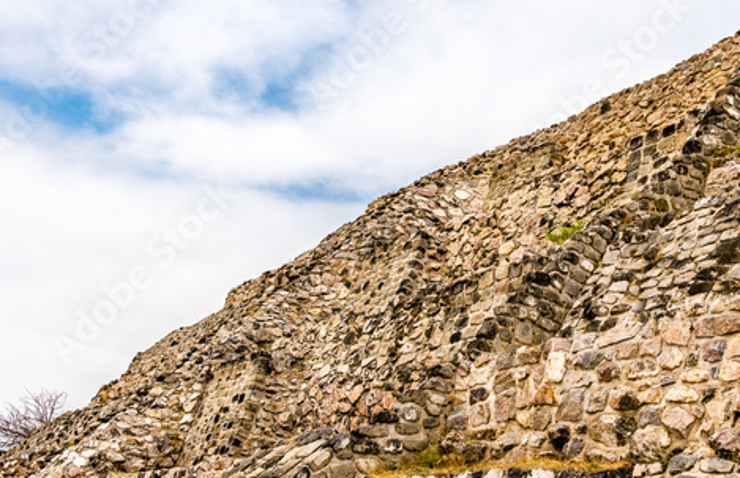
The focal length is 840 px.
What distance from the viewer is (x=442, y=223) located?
15.0 m

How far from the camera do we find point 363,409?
9256mm

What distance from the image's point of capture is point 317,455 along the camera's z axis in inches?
270

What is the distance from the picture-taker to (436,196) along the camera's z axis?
50.9 feet

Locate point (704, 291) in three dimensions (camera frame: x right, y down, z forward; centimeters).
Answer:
(234, 36, 558)

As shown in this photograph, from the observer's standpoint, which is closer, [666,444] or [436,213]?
[666,444]

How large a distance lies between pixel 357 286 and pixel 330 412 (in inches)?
142

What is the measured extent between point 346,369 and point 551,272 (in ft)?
16.0

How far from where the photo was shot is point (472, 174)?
15380 mm

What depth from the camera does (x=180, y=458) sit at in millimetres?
15358

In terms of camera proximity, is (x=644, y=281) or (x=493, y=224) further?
(x=493, y=224)

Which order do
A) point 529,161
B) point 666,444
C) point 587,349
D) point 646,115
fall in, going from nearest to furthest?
point 666,444
point 587,349
point 646,115
point 529,161

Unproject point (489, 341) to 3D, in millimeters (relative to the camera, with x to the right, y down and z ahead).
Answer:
(1150, 977, 7812)

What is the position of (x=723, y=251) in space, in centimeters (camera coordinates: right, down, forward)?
(257, 8, 580)

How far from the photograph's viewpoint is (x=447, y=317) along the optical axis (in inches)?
392

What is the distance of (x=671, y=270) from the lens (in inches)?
241

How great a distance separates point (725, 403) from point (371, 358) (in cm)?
727

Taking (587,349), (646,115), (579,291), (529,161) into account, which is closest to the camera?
(587,349)

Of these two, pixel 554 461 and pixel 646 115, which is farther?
pixel 646 115

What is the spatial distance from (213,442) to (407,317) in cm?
436

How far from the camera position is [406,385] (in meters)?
7.82

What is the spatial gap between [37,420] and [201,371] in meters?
16.9

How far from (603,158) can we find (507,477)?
279 inches
